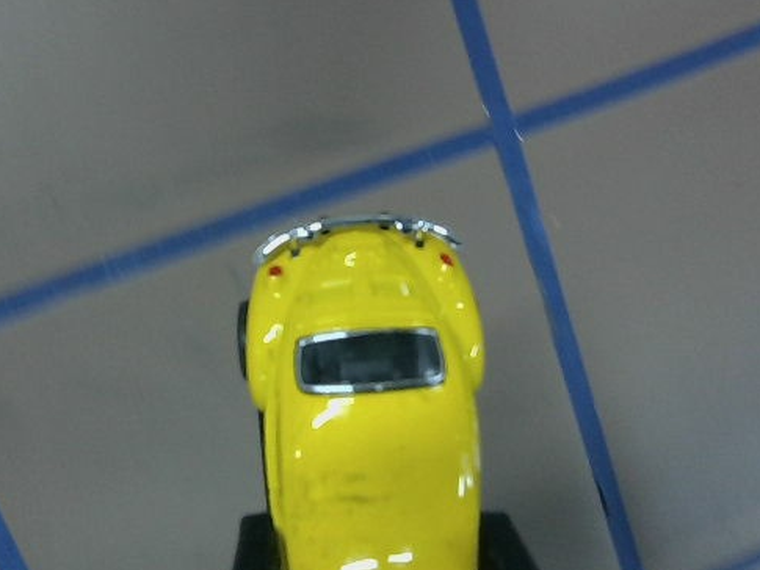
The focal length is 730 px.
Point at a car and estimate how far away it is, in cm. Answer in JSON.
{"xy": [361, 343], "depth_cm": 14.5}
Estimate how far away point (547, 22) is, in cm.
28.9
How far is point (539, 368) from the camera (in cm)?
31.1
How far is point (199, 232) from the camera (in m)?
0.278
